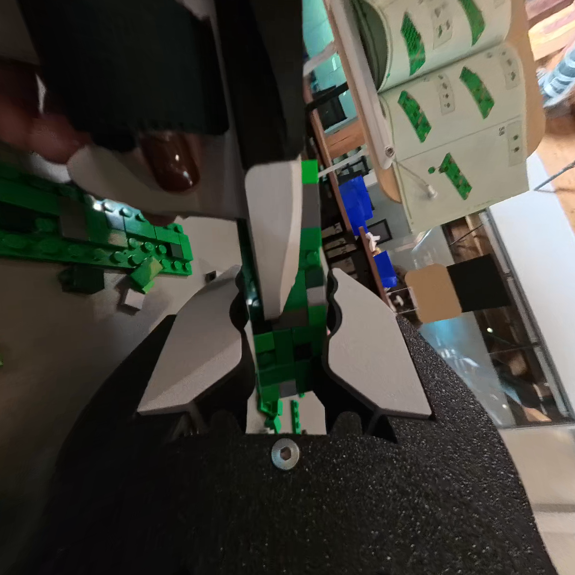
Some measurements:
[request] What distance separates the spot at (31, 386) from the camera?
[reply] About 7.3 cm.
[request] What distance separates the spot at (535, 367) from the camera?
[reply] About 303.7 cm.
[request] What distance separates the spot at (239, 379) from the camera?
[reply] About 7.0 cm.
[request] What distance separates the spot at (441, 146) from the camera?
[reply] About 32.8 cm.
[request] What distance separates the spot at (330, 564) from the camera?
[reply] About 3.7 cm.
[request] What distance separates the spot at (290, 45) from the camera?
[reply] About 4.8 cm.
